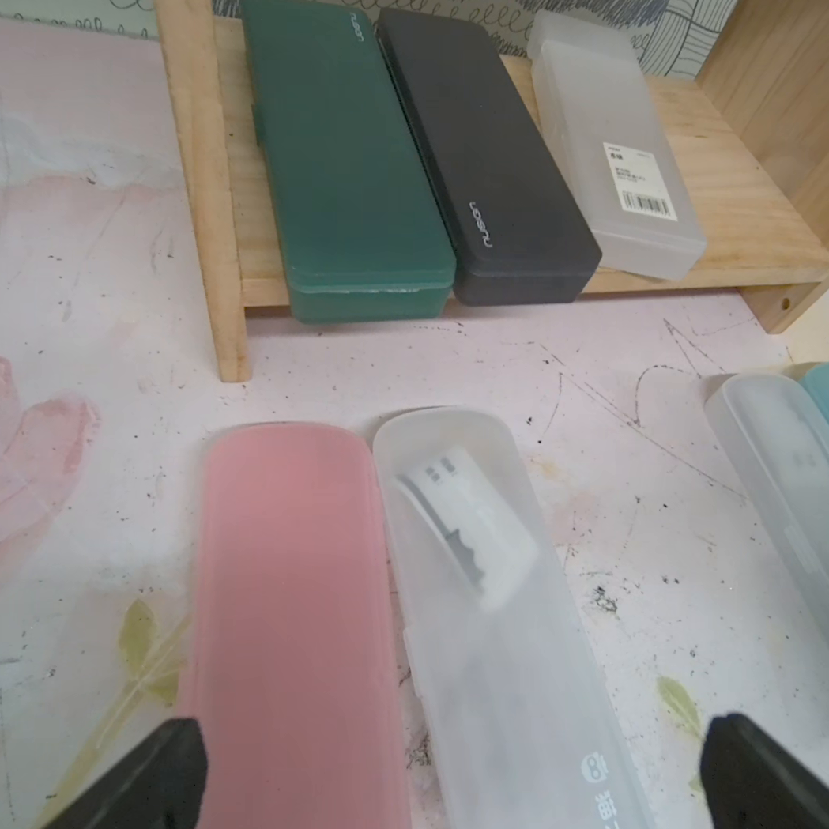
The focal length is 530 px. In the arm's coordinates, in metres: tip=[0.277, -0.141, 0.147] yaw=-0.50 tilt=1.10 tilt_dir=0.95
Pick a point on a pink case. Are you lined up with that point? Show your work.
Pink case: pixel (298, 642)
Going straight down, the gripper lands at: (383, 797)
Gap right in the image ≈ -0.036 m
Gap up in the image ≈ 0.047 m
Image right, in the arm's axes = (cos(yaw), sin(yaw)) = (cos(-0.50), sin(-0.50)) = (0.878, -0.479)
Image up, in the arm's axes = (-sin(yaw), cos(yaw)) = (0.479, 0.878)
Move = gap right · image right + gap up · image up = -0.036 · (0.878, -0.479) + 0.047 · (0.479, 0.878) = (-0.009, 0.059) m
Goal = tip + move = (0.277, -0.141) + (-0.009, 0.059) = (0.268, -0.082) m
Length of the move = √((-0.009)² + 0.059²) = 0.060 m
Lined up (within 0.02 m)? 0.060 ≥ 0.02, so no
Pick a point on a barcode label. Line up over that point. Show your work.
Barcode label: pixel (619, 158)
Going straight down, the gripper lands at: (383, 797)
Gap right in the image ≈ 0.101 m
Gap up in the image ≈ 0.276 m
Image right, in the arm's axes = (cos(yaw), sin(yaw)) = (cos(-0.50), sin(-0.50)) = (0.878, -0.479)
Image up, in the arm's axes = (-sin(yaw), cos(yaw)) = (0.479, 0.878)
Move = gap right · image right + gap up · image up = 0.101 · (0.878, -0.479) + 0.276 · (0.479, 0.878) = (0.221, 0.194) m
Goal = tip + move = (0.277, -0.141) + (0.221, 0.194) = (0.498, 0.053) m
Length of the move = √(0.221² + 0.194²) = 0.294 m
Lined up to begin with (within 0.02 m)? 0.294 ≥ 0.02, so no
